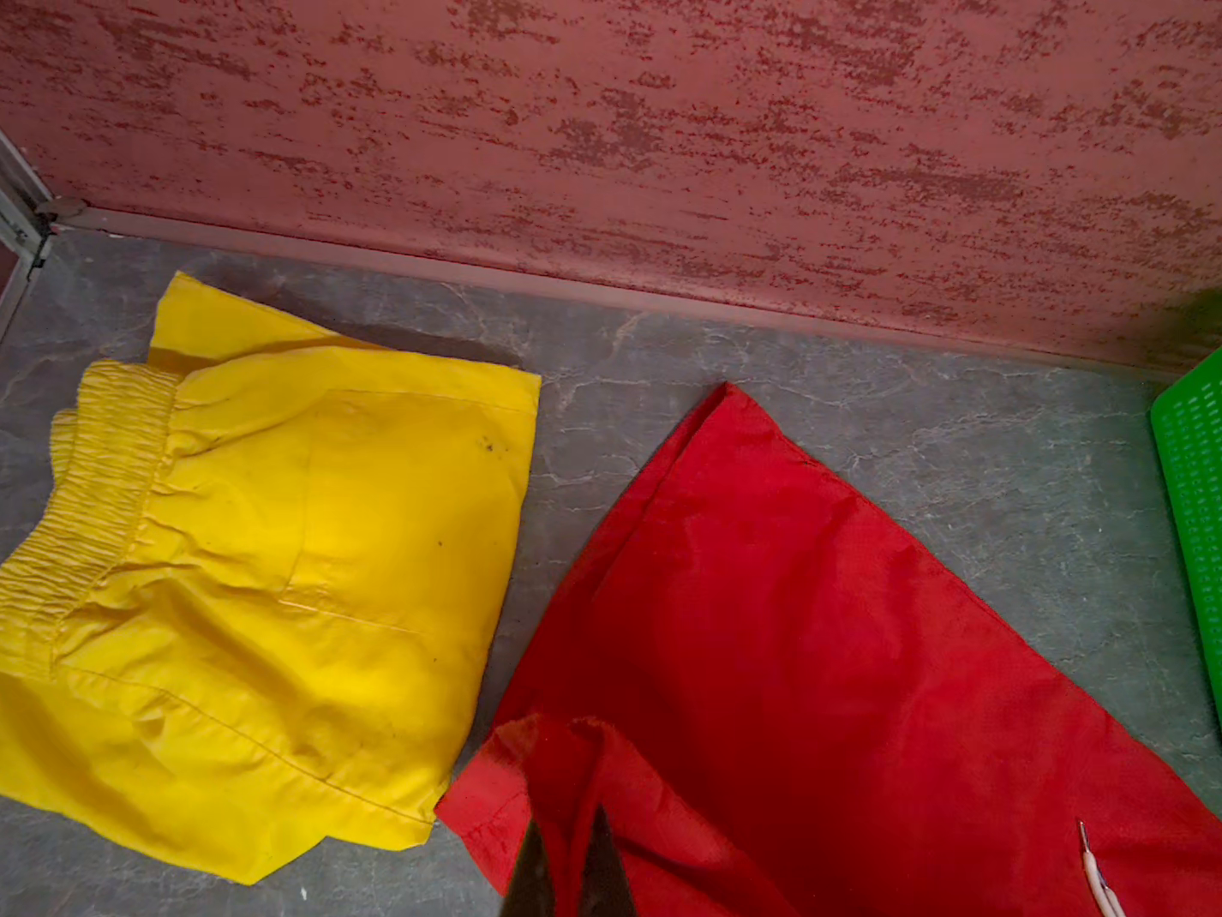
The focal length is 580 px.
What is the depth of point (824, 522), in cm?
41.5
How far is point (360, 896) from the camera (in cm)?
31.3
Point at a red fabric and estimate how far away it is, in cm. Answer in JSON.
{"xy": [847, 769], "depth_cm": 36.6}
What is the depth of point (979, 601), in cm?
41.2
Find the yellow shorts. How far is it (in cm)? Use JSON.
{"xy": [207, 683], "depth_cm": 29.6}
